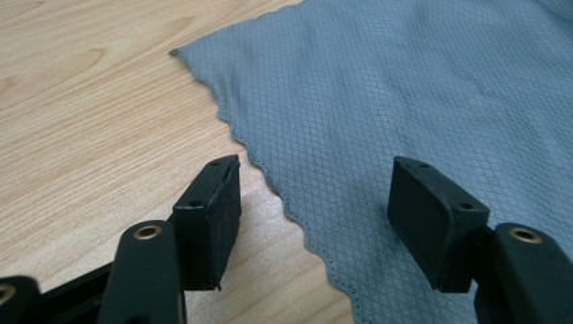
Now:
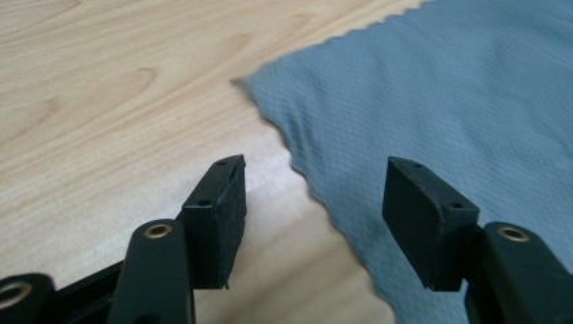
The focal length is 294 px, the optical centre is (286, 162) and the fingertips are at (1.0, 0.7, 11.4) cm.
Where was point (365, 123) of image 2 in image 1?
[290, 78]
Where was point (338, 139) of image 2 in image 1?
[263, 92]
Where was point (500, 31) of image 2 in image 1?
out of view
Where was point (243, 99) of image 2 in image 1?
[180, 67]
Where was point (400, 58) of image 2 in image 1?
[328, 25]
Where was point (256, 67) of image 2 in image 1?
[193, 40]
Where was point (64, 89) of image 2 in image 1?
[21, 69]
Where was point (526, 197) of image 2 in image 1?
[439, 130]
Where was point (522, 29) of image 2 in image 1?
out of view
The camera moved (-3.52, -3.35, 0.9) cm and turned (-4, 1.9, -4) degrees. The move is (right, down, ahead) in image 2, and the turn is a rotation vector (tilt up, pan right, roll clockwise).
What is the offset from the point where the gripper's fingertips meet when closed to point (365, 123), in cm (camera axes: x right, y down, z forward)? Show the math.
Match in image 1: (290, 78)
Lens distortion: small
With the camera's turn undone = (290, 78) rotated by (4, -1.9, 4) degrees = (287, 56)
Parallax in x = 287 - 365 = -78 px
Pixels from centre = 287 - 286 = 1 px
Depth = (focal length * move right - pixels from centre * move ahead) / parallax = (294 * (-3.52) - 1 * 0.9) / (-78) = (-1034.88 - 0.9) / (-78) = -1035.78 / (-78) = 13.3 cm
Right of the camera = (x - centre x) * depth / focal length = (365 - 286) * 13.3 / 294 = 3.6 cm
Down from the camera = (y - centre y) * depth / focal length = (123 - 162) * 13.3 / 294 = -1.8 cm
From the fingertips = (right, down, depth) - fingertips = (3.6, -1.8, 13.3) - (1.0, 0.7, 11.4) = (2.6, -2.5, 1.9) cm
Between the fingers? no
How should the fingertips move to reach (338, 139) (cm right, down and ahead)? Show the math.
Match in image 1: (263, 92)
Lens distortion: small
With the camera's turn undone = (263, 92) rotated by (4, -1.9, 4) degrees = (258, 68)
Parallax in x = 258 - 338 = -80 px
Pixels from centre = 258 - 286 = -28 px
Depth = (focal length * move right - pixels from centre * move ahead) / parallax = (294 * (-3.52) - (-28) * 0.9) / (-80) = (-1034.88 - (-25.2)) / (-80) = -1009.68 / (-80) = 12.6 cm
Right of the camera = (x - centre x) * depth / focal length = (338 - 286) * 12.6 / 294 = 2.2 cm
Down from the camera = (y - centre y) * depth / focal length = (139 - 162) * 12.6 / 294 = -1.0 cm
From the fingertips = (right, down, depth) - fingertips = (2.2, -1.0, 12.6) - (1.0, 0.7, 11.4) = (1.2, -1.7, 1.2) cm
Between the fingers? no
